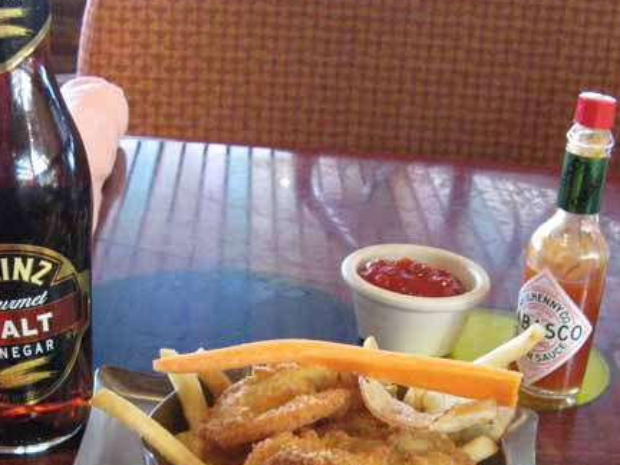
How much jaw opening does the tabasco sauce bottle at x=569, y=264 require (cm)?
4
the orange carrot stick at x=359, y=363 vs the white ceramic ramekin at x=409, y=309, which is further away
white ceramic ramekin
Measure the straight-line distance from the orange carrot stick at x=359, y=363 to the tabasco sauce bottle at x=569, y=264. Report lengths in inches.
6
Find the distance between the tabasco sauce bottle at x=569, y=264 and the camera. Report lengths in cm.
68
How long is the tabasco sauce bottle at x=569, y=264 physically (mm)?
138
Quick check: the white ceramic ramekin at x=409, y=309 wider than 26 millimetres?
Yes.
